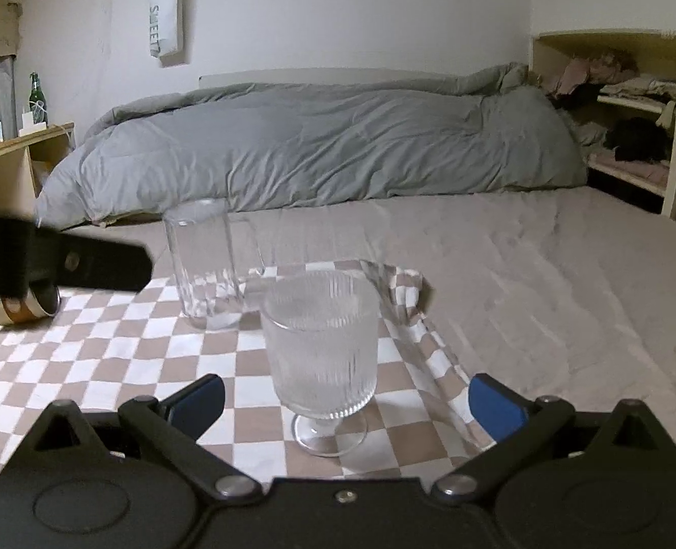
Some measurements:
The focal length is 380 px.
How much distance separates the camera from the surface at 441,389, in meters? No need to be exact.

Maybe 0.38 m.

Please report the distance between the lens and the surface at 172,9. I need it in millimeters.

That's 961 mm.

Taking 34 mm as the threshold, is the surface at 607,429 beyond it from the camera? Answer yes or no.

Yes.

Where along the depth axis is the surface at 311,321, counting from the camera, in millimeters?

220 mm from the camera.

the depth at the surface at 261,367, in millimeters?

About 334 mm.

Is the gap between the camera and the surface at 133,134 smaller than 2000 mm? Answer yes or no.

Yes.

